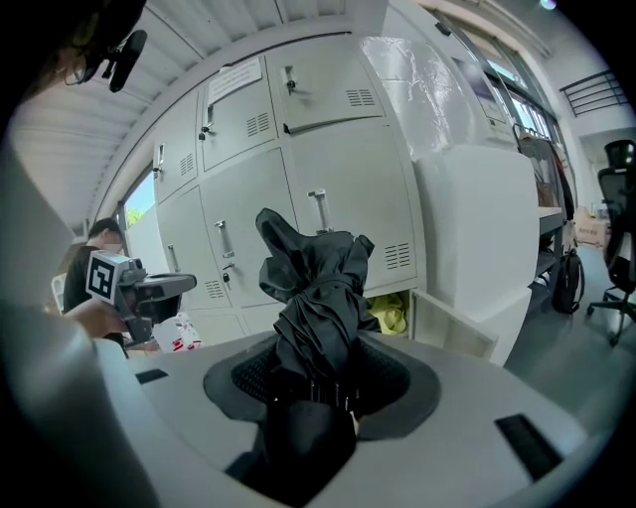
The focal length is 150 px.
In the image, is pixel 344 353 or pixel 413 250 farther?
pixel 413 250

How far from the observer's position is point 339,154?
333 millimetres

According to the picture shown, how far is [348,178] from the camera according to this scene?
1.126 ft

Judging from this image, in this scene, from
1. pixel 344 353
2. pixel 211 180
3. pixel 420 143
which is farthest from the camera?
pixel 211 180

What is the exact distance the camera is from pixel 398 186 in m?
0.335

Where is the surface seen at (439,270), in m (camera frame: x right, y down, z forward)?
(0.353, 0.047, 0.369)

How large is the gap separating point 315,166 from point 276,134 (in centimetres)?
14.9

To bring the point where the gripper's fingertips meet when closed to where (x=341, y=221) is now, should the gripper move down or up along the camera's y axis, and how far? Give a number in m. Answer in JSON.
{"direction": "up", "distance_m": 0.134}

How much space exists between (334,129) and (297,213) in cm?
24.4

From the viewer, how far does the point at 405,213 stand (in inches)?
13.65

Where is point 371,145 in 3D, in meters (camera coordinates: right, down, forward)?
(0.132, -0.277, 0.320)

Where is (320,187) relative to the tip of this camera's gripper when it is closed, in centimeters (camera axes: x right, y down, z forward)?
(1.0, -22.1, 24.8)

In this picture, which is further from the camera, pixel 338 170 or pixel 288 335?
pixel 338 170

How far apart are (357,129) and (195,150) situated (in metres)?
0.526

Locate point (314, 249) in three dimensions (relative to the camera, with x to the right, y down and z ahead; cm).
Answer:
(-0.4, -0.4, 12.8)

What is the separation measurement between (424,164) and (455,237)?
0.215 m

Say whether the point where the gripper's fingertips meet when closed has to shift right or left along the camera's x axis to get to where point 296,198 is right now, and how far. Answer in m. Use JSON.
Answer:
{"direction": "left", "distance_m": 0.050}

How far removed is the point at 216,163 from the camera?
1.207 feet

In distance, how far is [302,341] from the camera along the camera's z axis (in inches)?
3.77

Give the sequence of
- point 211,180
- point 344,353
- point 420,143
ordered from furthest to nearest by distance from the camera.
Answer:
point 211,180 → point 420,143 → point 344,353

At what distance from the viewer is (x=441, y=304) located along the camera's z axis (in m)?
0.288

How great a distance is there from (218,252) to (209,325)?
0.344 m

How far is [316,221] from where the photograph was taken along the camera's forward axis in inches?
14.60

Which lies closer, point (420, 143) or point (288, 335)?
point (288, 335)

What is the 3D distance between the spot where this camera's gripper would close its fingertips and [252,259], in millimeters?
360

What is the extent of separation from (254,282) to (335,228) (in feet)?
0.927

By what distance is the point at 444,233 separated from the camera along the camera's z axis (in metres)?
0.334
